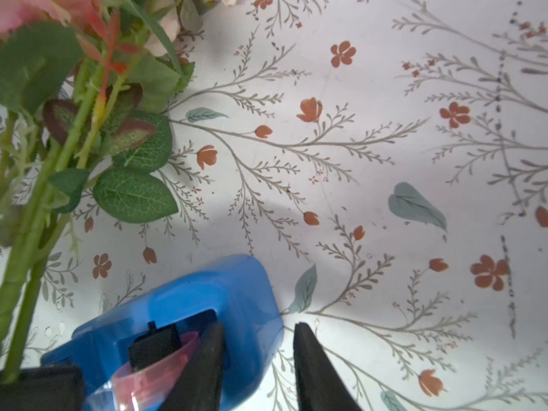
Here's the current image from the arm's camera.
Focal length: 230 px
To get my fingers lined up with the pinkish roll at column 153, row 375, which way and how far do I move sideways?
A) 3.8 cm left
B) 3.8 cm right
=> A) 3.8 cm left
